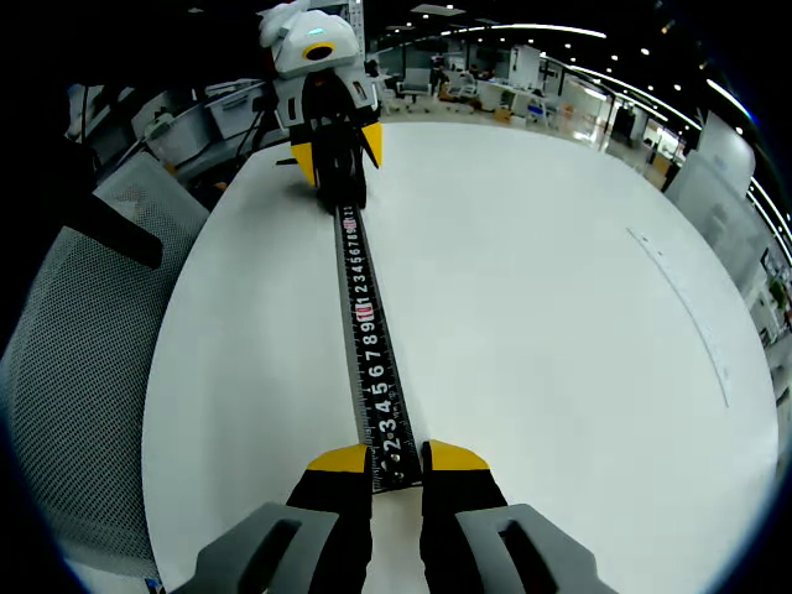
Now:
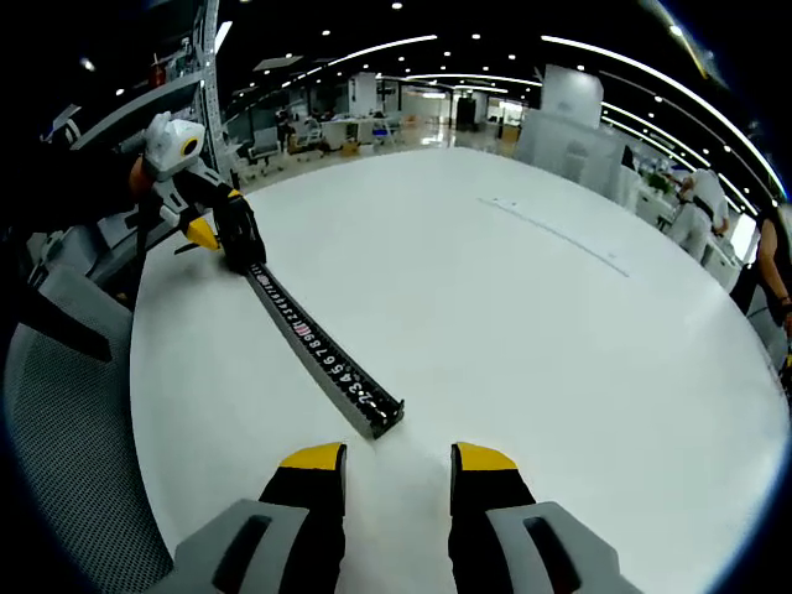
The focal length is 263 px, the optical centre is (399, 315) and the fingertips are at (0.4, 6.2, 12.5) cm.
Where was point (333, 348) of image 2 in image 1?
[387, 354]
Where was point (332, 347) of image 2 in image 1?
[387, 352]
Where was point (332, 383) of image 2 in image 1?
[360, 388]
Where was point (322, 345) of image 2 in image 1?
[377, 346]
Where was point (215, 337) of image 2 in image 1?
[275, 278]
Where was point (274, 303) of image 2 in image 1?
[346, 262]
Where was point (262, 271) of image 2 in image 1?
[355, 216]
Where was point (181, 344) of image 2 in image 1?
[239, 271]
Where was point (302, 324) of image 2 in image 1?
[368, 304]
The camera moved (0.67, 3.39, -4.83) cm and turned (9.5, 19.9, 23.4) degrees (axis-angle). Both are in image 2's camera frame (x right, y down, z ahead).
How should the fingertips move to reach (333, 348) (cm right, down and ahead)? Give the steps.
Match in image 1: (387, 354)
Lens distortion: small
Without the rotation = (387, 354) rotated by (-9.5, -19.9, -23.4) degrees = (319, 425)
Disparity in y = 425 - 348 = 77 px
Pixels from centre = 425 - 315 = 110 px
Depth = (focal length * move down - pixels from centre * move ahead) / disparity = (263 * 3.39 - 110 * (-4.83)) / 77 = (891.57 - (-531.3)) / 77 = 1422.87 / 77 = 18.5 cm
Right of the camera = (x - centre x) * depth / focal length = (333 - 399) * 18.5 / 263 = -4.6 cm
Down from the camera = (y - centre y) * depth / focal length = (348 - 315) * 18.5 / 263 = 2.3 cm
Offset = (right, down, depth) - fingertips = (-4.6, 2.3, 18.5) - (0.4, 6.2, 12.5) = (-5.0, -3.9, 6.0) cm
Would closing now pinch that exact spot? no
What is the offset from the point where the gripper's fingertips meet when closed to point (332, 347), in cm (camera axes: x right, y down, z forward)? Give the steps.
Match in image 1: (387, 352)
Lens distortion: small
Without the rotation = (387, 352) rotated by (-9.5, -19.9, -23.4) degrees = (318, 423)
Disparity in y = 423 - 347 = 76 px
Pixels from centre = 423 - 315 = 108 px
Depth = (focal length * move down - pixels from centre * move ahead) / disparity = (263 * 3.39 - 108 * (-4.83)) / 76 = (891.57 - (-521.64)) / 76 = 1413.21 / 76 = 18.6 cm
Right of the camera: about -4.9 cm
Down from the camera: about 2.3 cm
Offset = (right, down, depth) - fingertips = (-4.9, 2.3, 18.6) - (0.4, 6.2, 12.5) = (-5.3, -3.9, 6.1) cm
Would closing now pinch that exact spot? no
